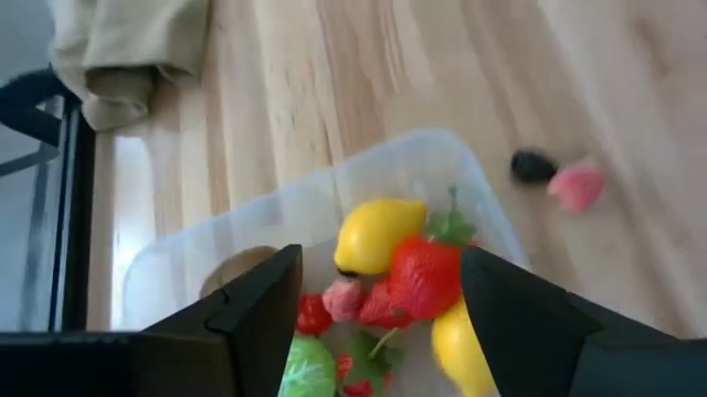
hey, could you tell me where the yellow lemon is compared to the gripper's fingertips? i'd like x, y, z in cm, with the camera's axes being x right, y down, z forward. [0.2, -0.1, 9.2]
